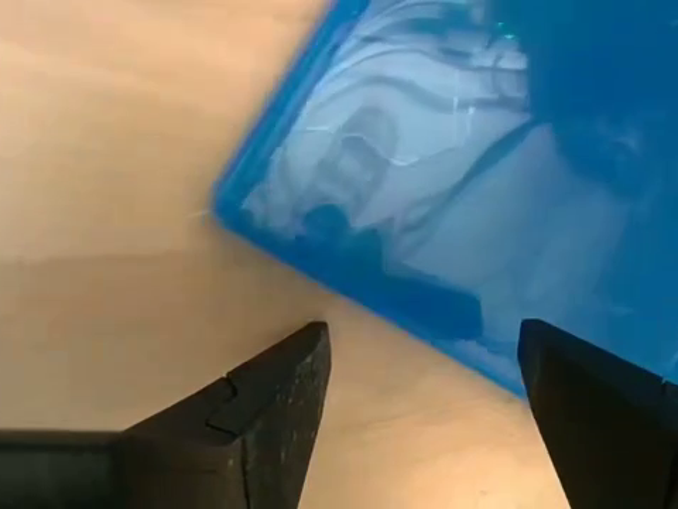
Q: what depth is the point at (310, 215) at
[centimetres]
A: I'd say 10.3 cm.
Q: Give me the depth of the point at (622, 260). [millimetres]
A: About 137 mm from the camera.
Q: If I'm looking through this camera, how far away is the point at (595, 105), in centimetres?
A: 12.5 cm or so.
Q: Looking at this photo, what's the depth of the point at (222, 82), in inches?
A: Close to 3.6 in.
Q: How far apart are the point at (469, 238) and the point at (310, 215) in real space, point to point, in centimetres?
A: Around 4.4 cm.
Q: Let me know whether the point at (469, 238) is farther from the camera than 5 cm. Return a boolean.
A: True
